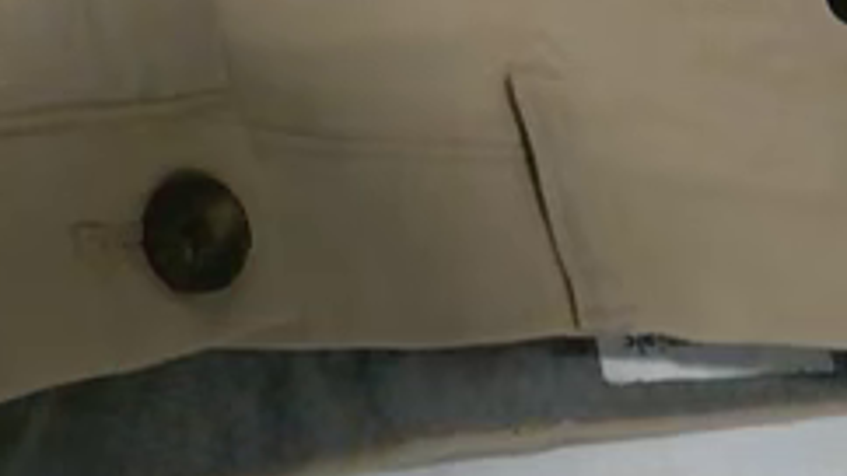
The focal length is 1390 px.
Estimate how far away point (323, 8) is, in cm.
24.9
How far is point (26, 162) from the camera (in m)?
0.19
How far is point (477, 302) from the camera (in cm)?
24.0
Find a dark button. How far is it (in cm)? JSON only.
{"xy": [190, 225], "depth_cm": 20.4}
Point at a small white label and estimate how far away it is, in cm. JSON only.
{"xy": [635, 358], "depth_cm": 27.0}
